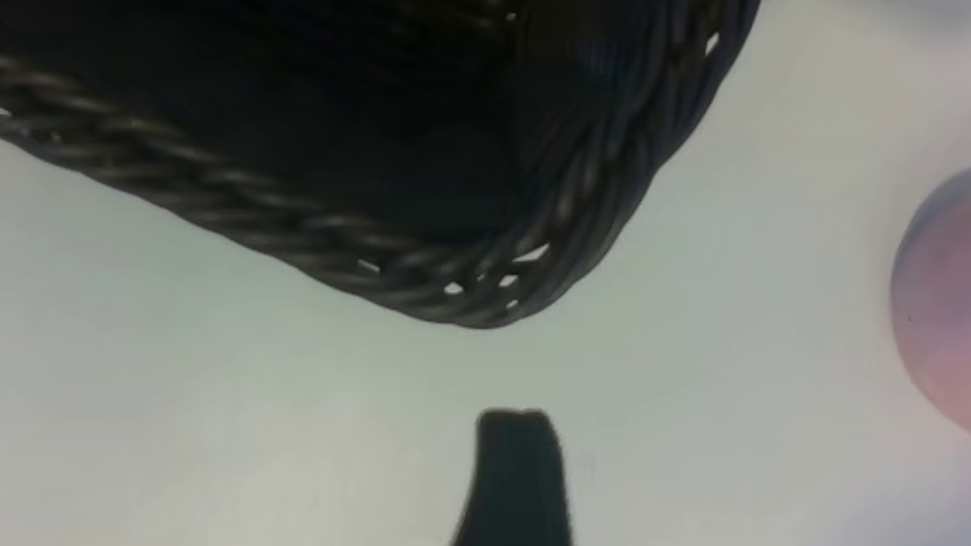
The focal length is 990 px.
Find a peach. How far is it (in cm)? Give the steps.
Pixel: (952, 303)
Endpoints: (944, 182), (944, 415)
Apparent span = 415 - 182 = 233 px
Actual span: about 5.0 cm
Distance = focal length * actual span / apparent span = 990 * 5.0 / 233 = 21.2 cm
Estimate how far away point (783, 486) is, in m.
0.221
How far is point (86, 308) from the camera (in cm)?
23.6
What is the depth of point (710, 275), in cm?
22.3
